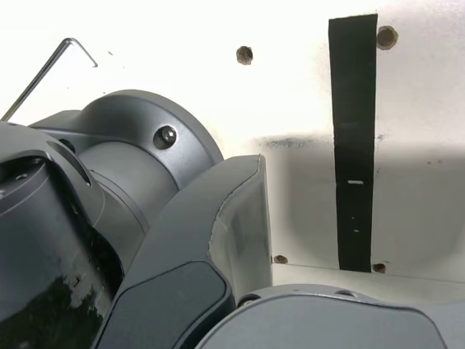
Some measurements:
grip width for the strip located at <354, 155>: 1.9 cm.
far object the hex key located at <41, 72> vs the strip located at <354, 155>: The hex key.
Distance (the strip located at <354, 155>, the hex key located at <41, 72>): 19.2 cm.
